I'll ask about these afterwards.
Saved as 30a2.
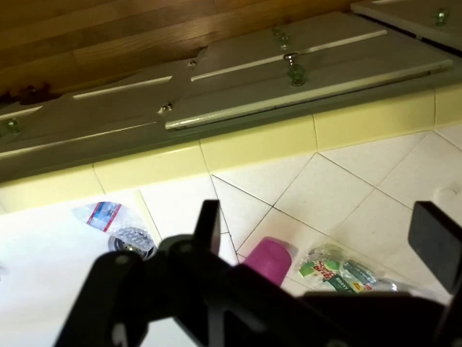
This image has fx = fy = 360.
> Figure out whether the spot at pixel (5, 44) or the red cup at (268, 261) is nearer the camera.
The red cup at (268, 261) is the nearer one.
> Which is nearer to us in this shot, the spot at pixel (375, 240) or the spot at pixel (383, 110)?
The spot at pixel (383, 110).
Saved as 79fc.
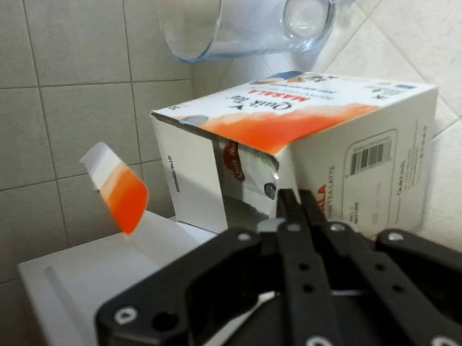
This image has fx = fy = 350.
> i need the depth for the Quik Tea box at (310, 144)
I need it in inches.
6.5 in.
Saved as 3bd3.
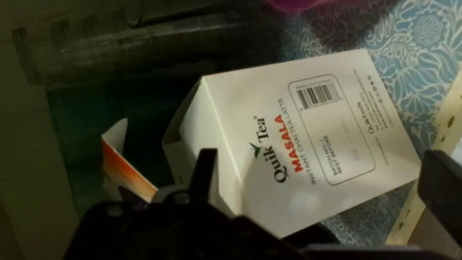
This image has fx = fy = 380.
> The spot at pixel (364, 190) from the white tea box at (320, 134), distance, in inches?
They're about 1.6 in apart.
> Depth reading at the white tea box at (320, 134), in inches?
The white tea box at (320, 134) sits about 8.7 in away.
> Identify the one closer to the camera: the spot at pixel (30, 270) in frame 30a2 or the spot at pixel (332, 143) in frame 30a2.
I'd say the spot at pixel (332, 143) in frame 30a2.
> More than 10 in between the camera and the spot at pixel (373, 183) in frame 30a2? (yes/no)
Yes
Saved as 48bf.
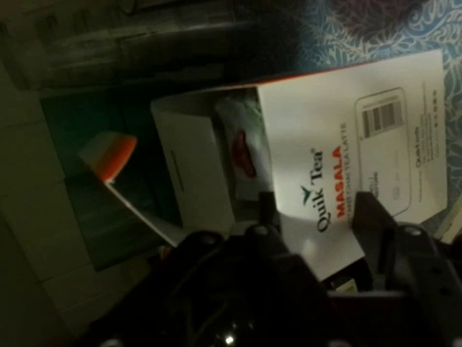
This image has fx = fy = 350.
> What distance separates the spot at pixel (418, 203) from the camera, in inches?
Roughly 7.5 in from the viewpoint.
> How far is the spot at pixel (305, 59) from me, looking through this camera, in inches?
The spot at pixel (305, 59) sits about 11.4 in away.
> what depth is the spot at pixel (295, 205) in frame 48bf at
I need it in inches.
The depth is 5.9 in.
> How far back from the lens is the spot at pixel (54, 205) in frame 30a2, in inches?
About 21.2 in from the camera.
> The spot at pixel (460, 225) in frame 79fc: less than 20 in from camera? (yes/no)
Yes
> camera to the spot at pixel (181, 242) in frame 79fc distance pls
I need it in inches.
Roughly 13.9 in from the viewpoint.
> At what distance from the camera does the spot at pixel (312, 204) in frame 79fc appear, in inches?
Around 5.9 in.
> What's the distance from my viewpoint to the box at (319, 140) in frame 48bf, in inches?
The camera is 5.9 in from the box at (319, 140) in frame 48bf.
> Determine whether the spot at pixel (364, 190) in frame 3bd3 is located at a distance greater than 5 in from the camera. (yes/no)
Yes
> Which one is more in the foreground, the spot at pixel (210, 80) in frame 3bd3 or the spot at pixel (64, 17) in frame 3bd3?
Going with the spot at pixel (210, 80) in frame 3bd3.
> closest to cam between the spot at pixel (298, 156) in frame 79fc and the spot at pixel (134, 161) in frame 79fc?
The spot at pixel (298, 156) in frame 79fc, it seems.
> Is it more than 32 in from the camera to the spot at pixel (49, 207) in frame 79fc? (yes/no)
No
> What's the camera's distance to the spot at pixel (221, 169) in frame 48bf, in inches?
About 6.7 in from the camera.
